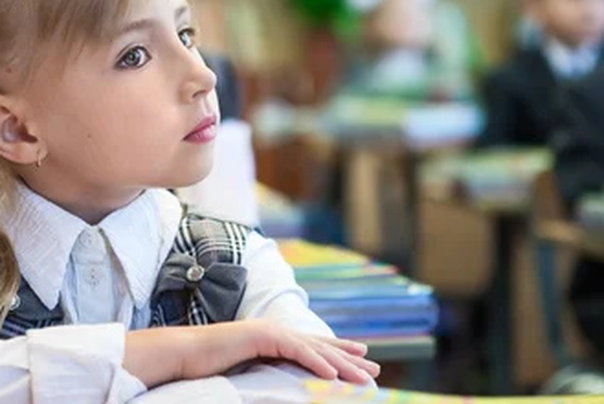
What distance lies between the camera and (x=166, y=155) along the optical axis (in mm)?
1419

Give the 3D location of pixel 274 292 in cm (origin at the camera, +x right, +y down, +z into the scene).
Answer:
(-3, 8, 146)

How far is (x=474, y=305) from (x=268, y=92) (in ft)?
7.03

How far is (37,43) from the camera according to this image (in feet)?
4.75

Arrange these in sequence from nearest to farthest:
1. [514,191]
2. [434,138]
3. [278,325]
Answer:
[278,325] < [514,191] < [434,138]

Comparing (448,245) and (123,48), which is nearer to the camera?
(123,48)

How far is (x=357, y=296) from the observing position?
1.79 m

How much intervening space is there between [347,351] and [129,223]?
11.7 inches

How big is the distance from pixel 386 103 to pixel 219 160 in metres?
3.85

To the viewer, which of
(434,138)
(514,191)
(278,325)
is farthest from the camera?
(434,138)

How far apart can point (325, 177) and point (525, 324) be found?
204 centimetres

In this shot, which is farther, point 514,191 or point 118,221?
point 514,191

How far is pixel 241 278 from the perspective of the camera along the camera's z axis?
4.85ft

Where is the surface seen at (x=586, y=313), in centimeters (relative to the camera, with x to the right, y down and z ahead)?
(62, 24, 350)

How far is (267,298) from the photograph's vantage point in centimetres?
145

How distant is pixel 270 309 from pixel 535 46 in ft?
14.2

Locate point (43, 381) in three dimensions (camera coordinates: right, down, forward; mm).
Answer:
(-197, 136, 1214)

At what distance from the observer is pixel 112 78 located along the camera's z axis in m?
1.42

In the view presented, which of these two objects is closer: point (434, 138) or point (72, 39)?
point (72, 39)

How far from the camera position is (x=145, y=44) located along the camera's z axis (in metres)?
1.43

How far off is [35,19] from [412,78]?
557 centimetres

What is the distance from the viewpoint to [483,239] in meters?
5.20

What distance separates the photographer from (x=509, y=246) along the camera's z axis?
14.9 feet
